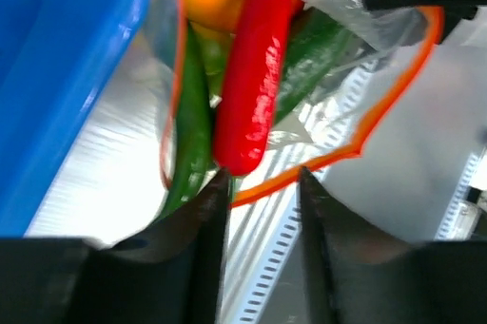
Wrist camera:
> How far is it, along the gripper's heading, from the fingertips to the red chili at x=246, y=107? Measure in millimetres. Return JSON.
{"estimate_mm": 49}
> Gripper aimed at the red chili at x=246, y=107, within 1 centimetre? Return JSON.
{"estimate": false}
